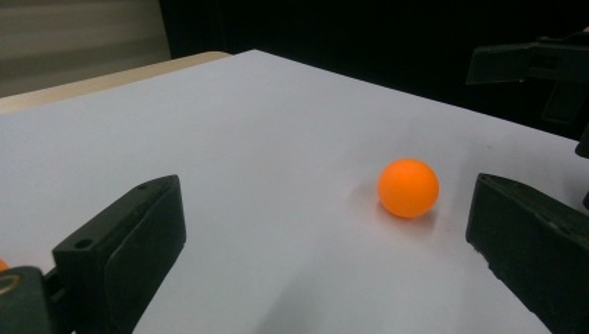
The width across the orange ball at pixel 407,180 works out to 37 millimeters.
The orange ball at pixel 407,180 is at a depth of 192 millimeters.
